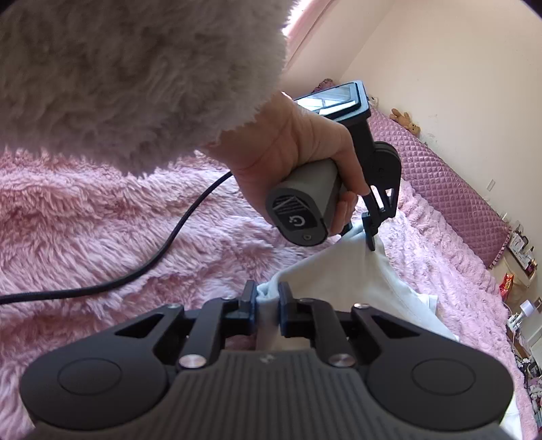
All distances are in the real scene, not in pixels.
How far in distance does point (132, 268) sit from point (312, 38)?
74.89 inches

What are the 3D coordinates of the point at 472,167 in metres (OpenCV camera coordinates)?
(1.725, -0.508, 1.578)

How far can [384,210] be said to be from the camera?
26.4cm

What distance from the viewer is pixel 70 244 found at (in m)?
0.108

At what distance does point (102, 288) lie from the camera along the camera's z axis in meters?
0.103

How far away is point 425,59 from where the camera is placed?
1.591 metres

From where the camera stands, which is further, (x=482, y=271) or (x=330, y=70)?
(x=330, y=70)

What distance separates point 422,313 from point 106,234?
0.367 m

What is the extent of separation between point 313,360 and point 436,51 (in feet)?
8.815

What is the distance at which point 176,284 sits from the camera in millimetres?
136

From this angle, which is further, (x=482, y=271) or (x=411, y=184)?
(x=411, y=184)

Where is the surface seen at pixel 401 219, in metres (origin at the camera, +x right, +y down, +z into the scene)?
(0.632, -0.040, 1.083)

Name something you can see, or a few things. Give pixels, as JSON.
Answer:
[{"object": "small white garment", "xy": [342, 281]}, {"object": "black cable", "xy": [139, 272]}]

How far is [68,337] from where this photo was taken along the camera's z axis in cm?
7.5

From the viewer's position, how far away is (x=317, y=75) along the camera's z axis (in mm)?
1822

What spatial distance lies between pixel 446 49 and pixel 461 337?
252.4 centimetres

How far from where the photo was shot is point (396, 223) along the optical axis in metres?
0.900

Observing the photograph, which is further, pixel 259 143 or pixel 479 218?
pixel 479 218
